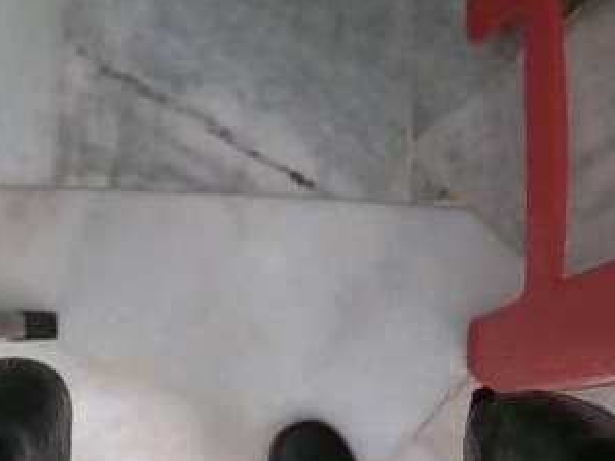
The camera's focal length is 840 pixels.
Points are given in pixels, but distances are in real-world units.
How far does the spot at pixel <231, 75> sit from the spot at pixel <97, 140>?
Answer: 121 mm
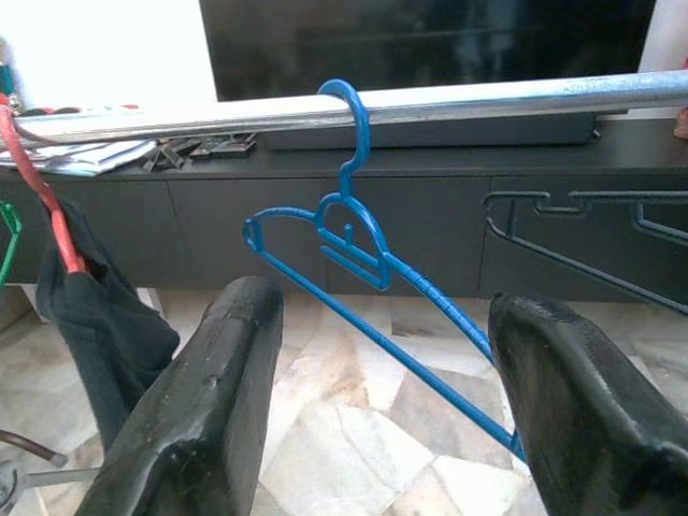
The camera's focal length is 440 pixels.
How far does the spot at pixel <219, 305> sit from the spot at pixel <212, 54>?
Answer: 1217 mm
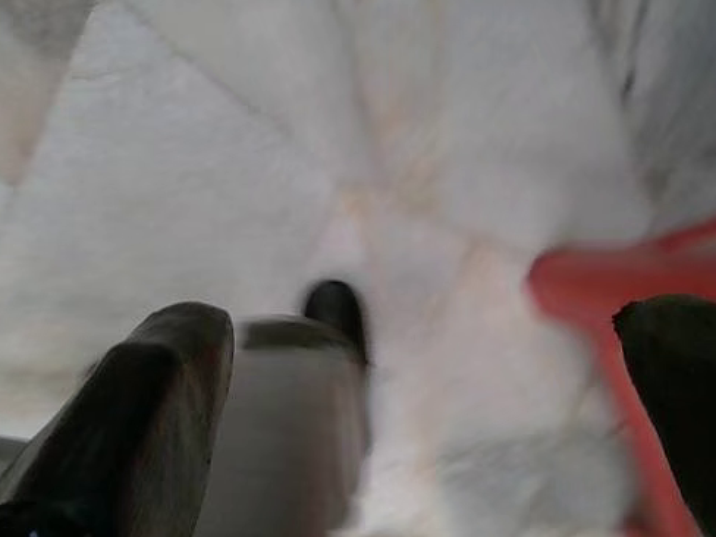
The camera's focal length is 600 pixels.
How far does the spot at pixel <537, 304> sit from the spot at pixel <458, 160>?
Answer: 171 mm
